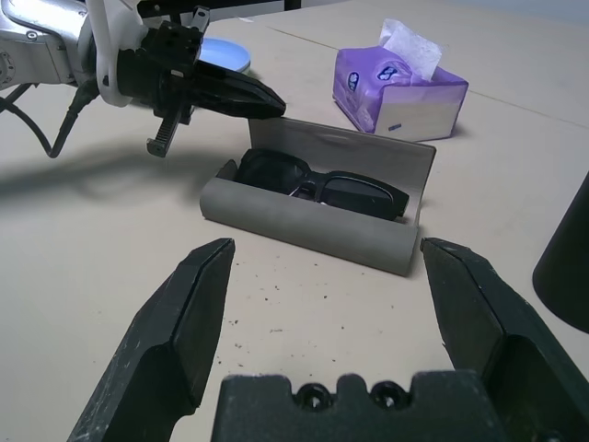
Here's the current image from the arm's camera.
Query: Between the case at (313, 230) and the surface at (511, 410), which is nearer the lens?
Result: the surface at (511, 410)
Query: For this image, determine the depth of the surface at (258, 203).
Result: 25.3 cm
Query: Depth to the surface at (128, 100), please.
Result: 26.0 cm
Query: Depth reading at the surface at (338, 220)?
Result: 23.7 cm
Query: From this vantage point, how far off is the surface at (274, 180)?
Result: 28.1 cm
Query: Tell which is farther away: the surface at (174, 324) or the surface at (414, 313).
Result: the surface at (414, 313)
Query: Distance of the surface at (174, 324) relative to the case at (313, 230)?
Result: 16.9 cm
